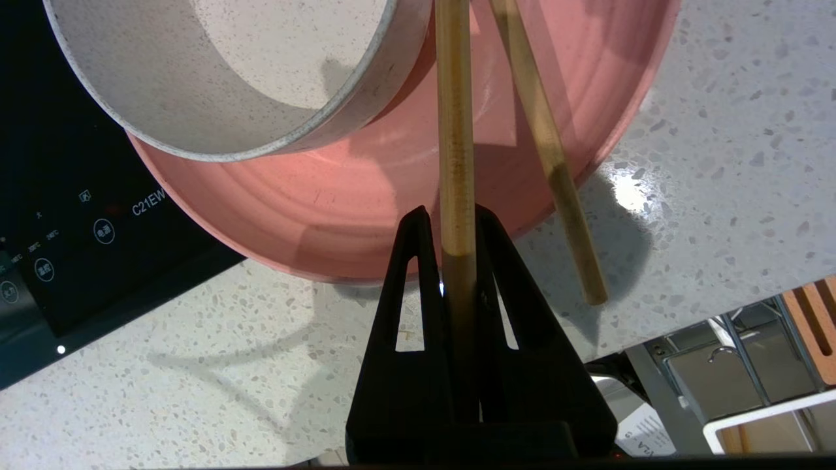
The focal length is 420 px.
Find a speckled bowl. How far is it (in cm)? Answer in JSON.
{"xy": [236, 80], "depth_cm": 16.4}
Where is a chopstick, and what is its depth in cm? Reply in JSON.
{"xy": [512, 23], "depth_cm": 13.5}
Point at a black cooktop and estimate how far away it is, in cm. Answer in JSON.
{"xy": [106, 250], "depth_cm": 20.8}
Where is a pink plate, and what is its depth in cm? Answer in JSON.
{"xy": [305, 209], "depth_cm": 17.6}
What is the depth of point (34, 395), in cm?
24.8
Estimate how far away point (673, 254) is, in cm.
15.3
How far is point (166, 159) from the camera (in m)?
0.168
